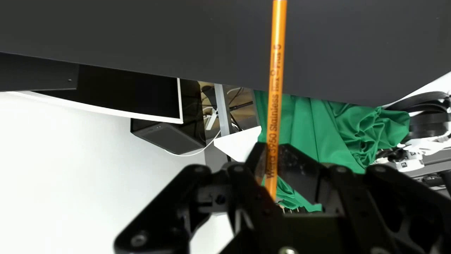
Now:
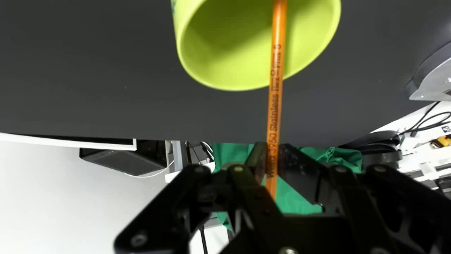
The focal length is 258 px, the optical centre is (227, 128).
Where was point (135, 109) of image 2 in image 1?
[213, 44]
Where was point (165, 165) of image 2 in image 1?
[204, 144]
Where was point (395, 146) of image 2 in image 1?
[445, 108]
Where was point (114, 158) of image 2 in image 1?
[160, 134]
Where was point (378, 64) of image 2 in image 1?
out of view
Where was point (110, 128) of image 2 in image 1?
[188, 67]
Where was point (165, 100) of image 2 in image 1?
[238, 35]
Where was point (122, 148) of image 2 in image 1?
[169, 120]
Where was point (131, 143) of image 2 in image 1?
[177, 116]
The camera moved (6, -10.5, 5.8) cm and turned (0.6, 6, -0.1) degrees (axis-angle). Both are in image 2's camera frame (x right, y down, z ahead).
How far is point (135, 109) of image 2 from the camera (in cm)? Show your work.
Same point in image 1: (213, 44)
Lens distortion: small
Without the rotation = (213, 44) rotated by (-0.6, -6, 0.1) degrees = (186, 46)
Parallax in y = 46 - 109 = -63 px
Pixels from centre = 46 - 128 = -82 px
Depth = (focal length × move down - pixels from centre × move ahead) / parallax = (258 × (-10.5) - (-82) × 5.8) / (-63) = (-2709 - (-475.6)) / (-63) = -2233.4 / (-63) = 35.5 cm
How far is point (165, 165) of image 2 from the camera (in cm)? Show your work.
Same point in image 1: (204, 144)
Lens distortion: small
Without the rotation = (204, 144) rotated by (-0.6, -6, 0.1) degrees = (176, 147)
Parallax in y = 147 - 165 = -18 px
Pixels from centre = 147 - 128 = 19 px
Depth = (focal length × move down - pixels from centre × move ahead) / parallax = (258 × (-10.5) - 19 × 5.8) / (-18) = (-2709 - 110.2) / (-18) = -2819.2 / (-18) = 156.6 cm
